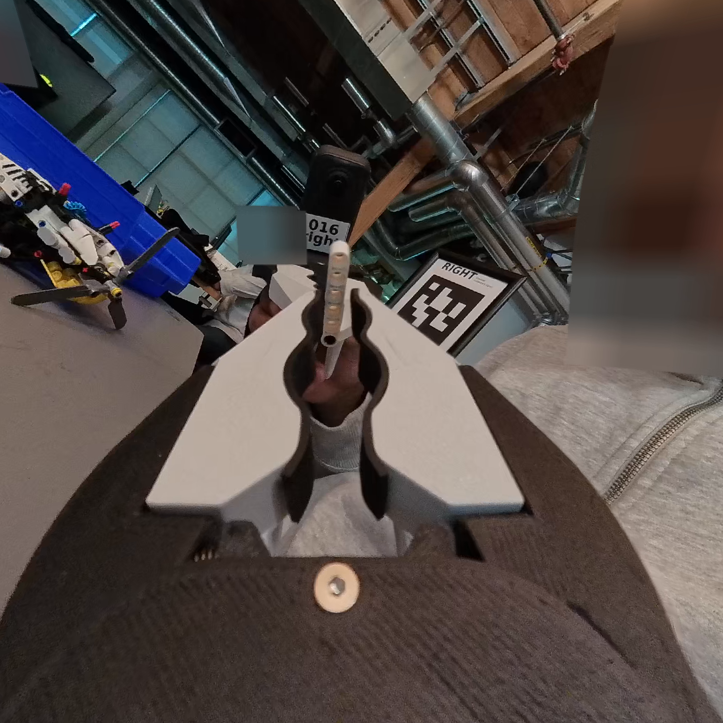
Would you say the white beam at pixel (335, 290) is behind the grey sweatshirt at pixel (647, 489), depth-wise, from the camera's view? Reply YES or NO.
NO.
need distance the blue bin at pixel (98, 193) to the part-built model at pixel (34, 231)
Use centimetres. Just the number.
23.7
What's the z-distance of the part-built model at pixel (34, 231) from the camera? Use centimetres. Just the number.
26.4
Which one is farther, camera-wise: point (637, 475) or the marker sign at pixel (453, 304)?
marker sign at pixel (453, 304)
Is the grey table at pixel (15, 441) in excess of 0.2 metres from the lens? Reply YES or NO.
NO.
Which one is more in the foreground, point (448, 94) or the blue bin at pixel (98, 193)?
blue bin at pixel (98, 193)
